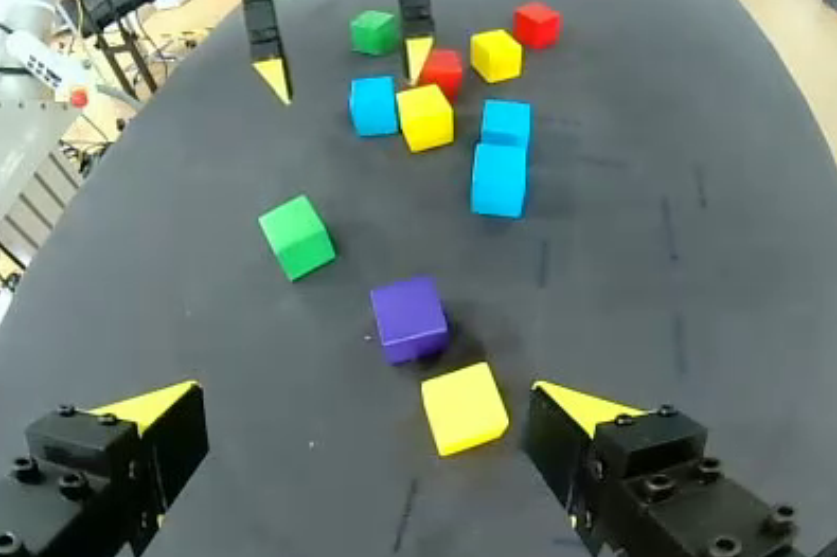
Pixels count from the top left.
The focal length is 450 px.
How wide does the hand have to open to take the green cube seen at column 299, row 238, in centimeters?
Approx. 3.2 cm.

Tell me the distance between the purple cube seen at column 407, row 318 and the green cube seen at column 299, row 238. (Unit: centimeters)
Approx. 7.4 cm.

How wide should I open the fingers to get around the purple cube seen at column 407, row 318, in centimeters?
Approx. 3.0 cm.

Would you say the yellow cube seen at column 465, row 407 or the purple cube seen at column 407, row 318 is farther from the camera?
The purple cube.

